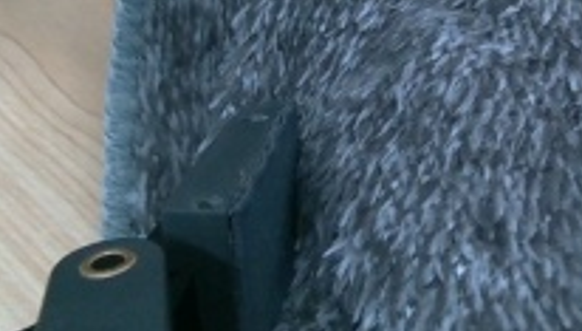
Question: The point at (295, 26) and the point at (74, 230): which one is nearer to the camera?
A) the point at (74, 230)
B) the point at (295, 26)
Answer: B)

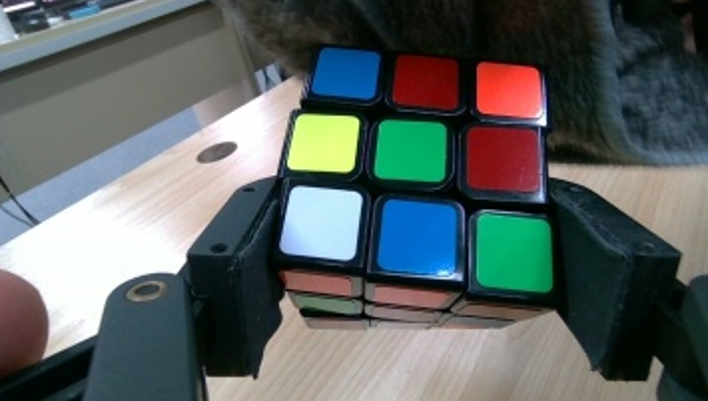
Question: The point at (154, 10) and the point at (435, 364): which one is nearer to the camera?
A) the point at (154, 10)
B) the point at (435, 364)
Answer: B)

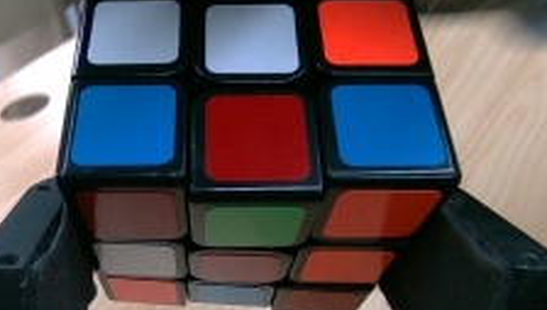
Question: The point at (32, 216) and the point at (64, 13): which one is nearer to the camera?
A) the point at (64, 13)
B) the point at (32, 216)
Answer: B)

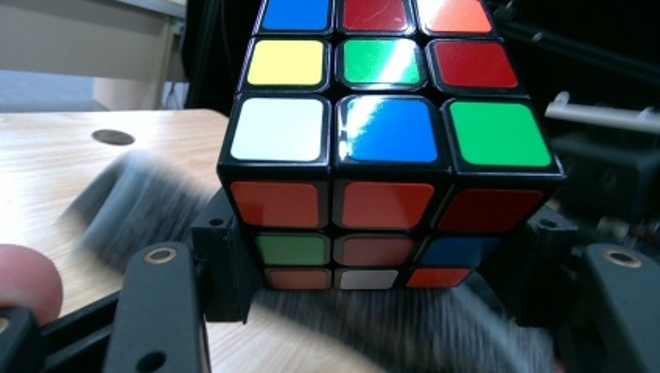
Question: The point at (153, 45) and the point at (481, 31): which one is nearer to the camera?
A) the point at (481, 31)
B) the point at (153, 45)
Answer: A)

